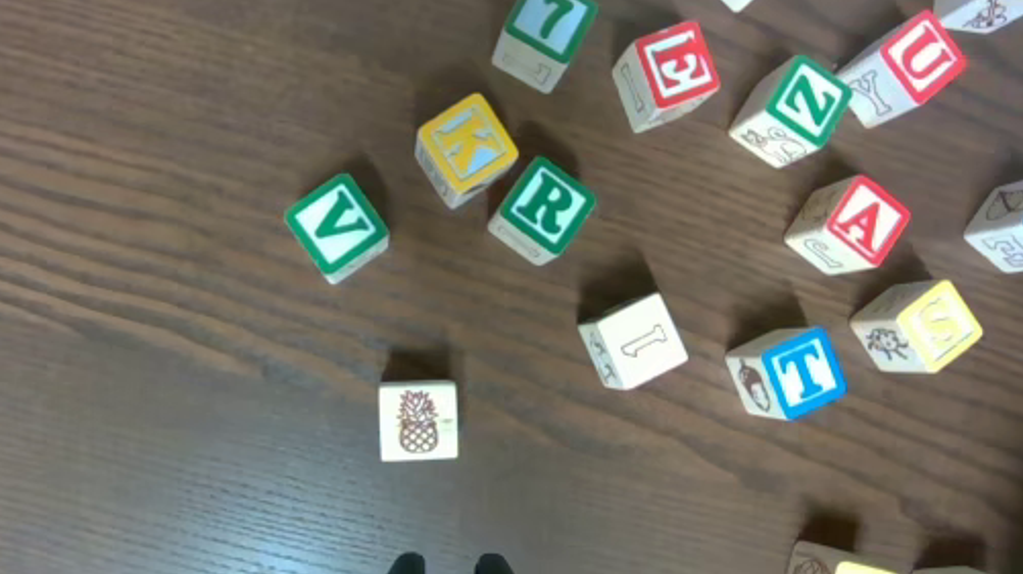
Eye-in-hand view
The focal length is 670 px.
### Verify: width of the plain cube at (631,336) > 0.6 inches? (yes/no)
Yes

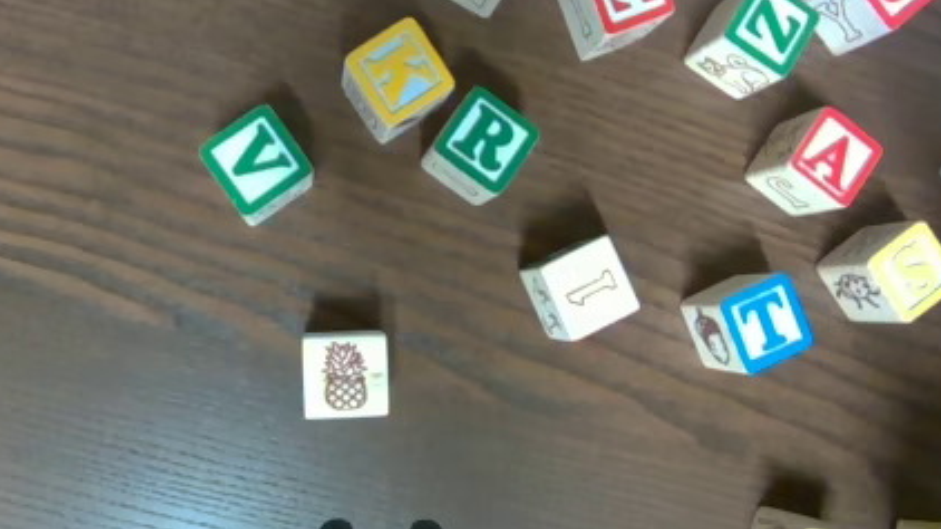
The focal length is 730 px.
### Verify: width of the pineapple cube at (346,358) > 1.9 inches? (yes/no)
No

